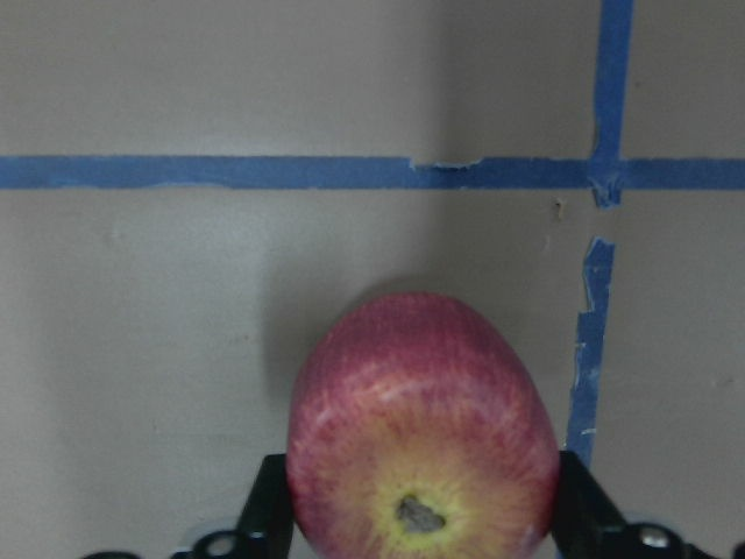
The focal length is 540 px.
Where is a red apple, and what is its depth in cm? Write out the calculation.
Pixel: (423, 451)
Edges: (290, 425), (550, 425)
Size in the image = 550 - 290 = 260 px
Actual size ~ 6.6 cm
Depth = focal length * actual size / size in the image = 540 * 6.6 / 260 = 13.7 cm
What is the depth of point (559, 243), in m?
0.177
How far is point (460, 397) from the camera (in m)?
0.128
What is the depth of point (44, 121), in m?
0.161
